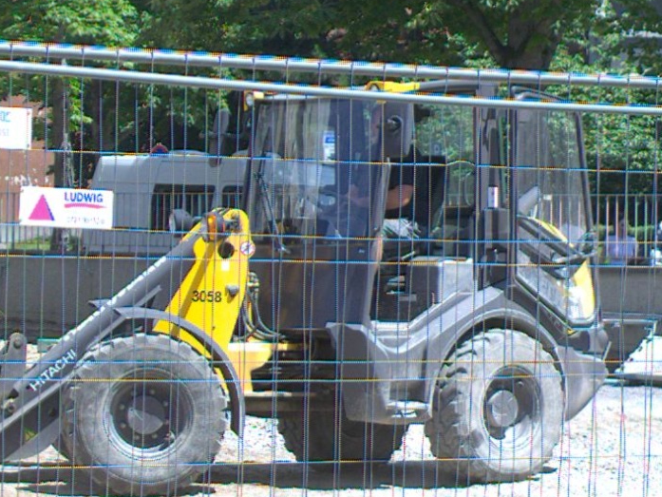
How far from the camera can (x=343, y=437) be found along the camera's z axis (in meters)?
20.7

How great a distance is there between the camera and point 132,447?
18772mm

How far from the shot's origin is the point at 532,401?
20002mm

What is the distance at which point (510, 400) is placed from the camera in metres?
19.8

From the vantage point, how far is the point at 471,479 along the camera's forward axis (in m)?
20.2

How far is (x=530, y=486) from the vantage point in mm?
19650

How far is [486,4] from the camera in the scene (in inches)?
1611

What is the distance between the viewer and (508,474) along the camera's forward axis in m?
19.7

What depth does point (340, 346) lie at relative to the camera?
19.9 m
